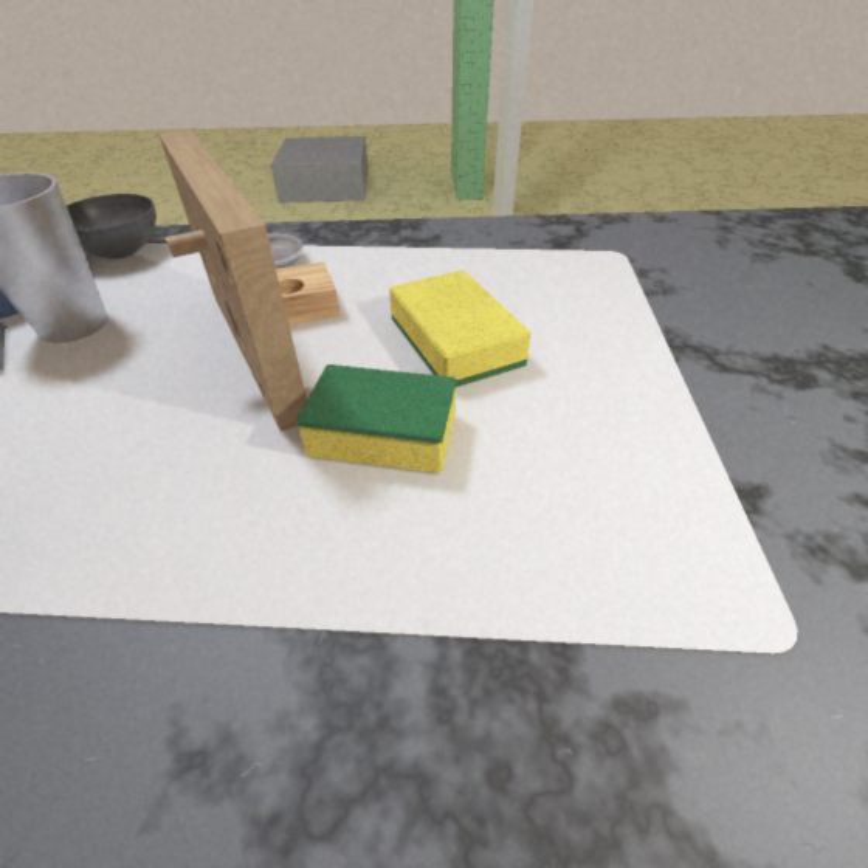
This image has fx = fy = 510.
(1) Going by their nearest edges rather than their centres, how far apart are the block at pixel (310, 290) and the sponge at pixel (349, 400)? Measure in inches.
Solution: 4.4
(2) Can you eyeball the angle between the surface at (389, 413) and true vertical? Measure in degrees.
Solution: 90
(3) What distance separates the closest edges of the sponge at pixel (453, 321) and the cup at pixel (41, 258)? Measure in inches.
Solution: 9.8
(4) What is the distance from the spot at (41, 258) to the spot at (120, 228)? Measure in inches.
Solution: 5.5
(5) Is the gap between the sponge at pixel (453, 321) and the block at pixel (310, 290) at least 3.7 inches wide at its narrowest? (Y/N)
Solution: N
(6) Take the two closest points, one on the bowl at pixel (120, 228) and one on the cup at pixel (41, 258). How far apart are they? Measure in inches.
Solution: 2.6
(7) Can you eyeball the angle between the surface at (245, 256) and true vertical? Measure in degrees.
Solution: 0
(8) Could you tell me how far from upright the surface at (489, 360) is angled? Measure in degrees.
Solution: 1
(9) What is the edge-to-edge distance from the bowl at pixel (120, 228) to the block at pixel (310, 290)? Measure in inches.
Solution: 6.2
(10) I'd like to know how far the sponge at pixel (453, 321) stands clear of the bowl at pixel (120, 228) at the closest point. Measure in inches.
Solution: 11.2
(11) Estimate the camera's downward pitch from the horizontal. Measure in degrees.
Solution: 45
